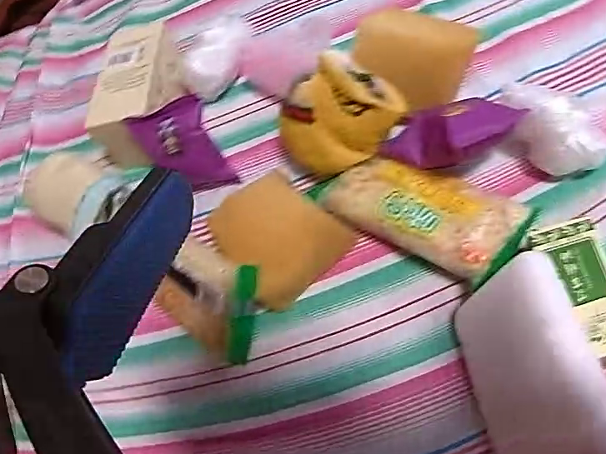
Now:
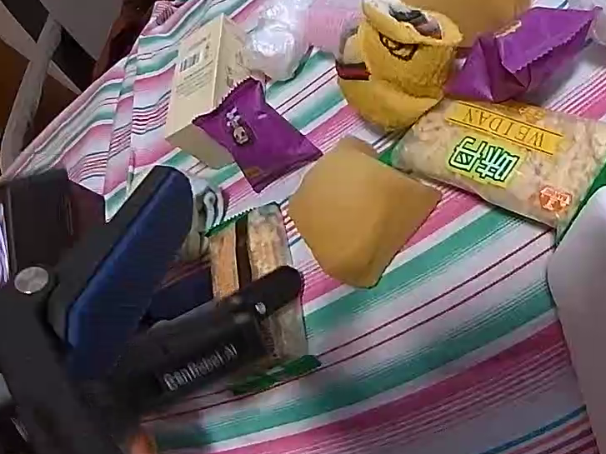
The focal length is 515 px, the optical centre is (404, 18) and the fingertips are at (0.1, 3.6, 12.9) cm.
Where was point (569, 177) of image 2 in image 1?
[486, 239]
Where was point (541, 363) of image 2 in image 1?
[445, 392]
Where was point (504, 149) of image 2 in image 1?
[430, 208]
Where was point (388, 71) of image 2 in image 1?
[334, 121]
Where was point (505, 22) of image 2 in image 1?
[445, 103]
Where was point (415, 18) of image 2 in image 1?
[366, 81]
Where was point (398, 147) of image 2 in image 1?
[325, 189]
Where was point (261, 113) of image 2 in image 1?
[195, 130]
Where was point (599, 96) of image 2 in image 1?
[509, 180]
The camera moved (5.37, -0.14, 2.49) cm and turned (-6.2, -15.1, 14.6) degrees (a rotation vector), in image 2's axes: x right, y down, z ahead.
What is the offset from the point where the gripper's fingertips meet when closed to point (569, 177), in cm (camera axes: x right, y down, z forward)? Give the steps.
In image 1: (486, 239)
Lens distortion: significant, but it mostly cancels in the depth
Corrected for the turn = (486, 239) rotated by (6.2, 15.1, -14.6) degrees = (678, 147)
Disparity in x = 678 - 569 = 109 px
Pixels from centre = 678 - 404 = 274 px
Depth = (focal length * move right - pixels from centre * move ahead) / disparity = (515 * 5.37 - 274 * 2.49) / 109 = (2765.55 - 682.26) / 109 = 2083.29 / 109 = 19.1 cm
Right of the camera ≈ 6.6 cm
Down from the camera ≈ 6.4 cm
Offset = (right, down, depth) - fingertips = (6.6, 6.4, 19.1) - (0.1, 3.6, 12.9) = (6.5, 2.8, 6.2) cm
Would closing now pinch that exact spot? no
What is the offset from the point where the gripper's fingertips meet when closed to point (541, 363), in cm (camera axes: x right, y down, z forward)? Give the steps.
In image 1: (445, 392)
Lens distortion: significant, but it mostly cancels in the depth
Corrected for the turn = (445, 392) rotated by (6.2, 15.1, -14.6) degrees = (668, 299)
Disparity in x = 668 - 541 = 127 px
Pixels from centre = 668 - 404 = 264 px
Depth = (focal length * move right - pixels from centre * move ahead) / disparity = (515 * 5.37 - 264 * 2.49) / 127 = (2765.55 - 657.36) / 127 = 2108.19 / 127 = 16.6 cm
Right of the camera ≈ 5.4 cm
Down from the camera ≈ 13.8 cm
Offset = (right, down, depth) - fingertips = (5.4, 13.8, 16.6) - (0.1, 3.6, 12.9) = (5.3, 10.2, 3.7) cm
Would closing now pinch that exact spot? no
